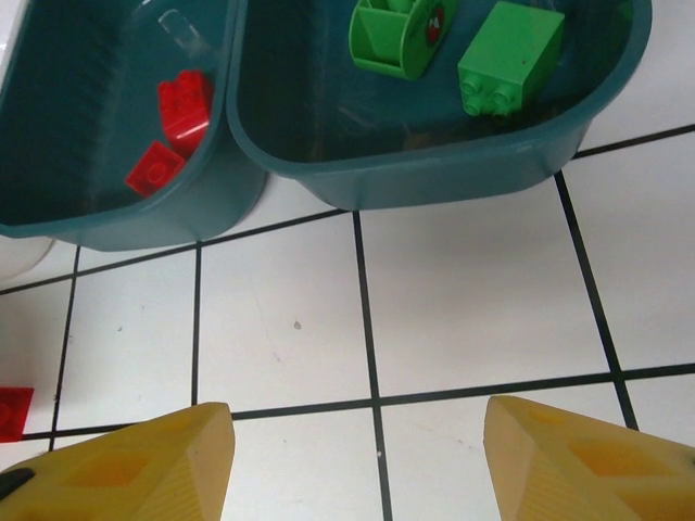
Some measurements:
<question>Viewed upside down, would the green lego @ <507, 64> look lower in the photo than the red lego @ <160, 163>? Answer in JSON.</question>
<answer>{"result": "yes"}</answer>
<question>Suppose the red lego @ <160, 163> stays put and the green lego @ <507, 64> gets nudged away from it. Seen from the camera, does the green lego @ <507, 64> slide left or right? Answer in JSON.</question>
<answer>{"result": "right"}</answer>
<question>In a horizontally flipped copy of this photo, which side would the green lego @ <507, 64> be on compared with the red lego @ <160, 163>, right or left? Answer in JSON.</question>
<answer>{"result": "left"}</answer>
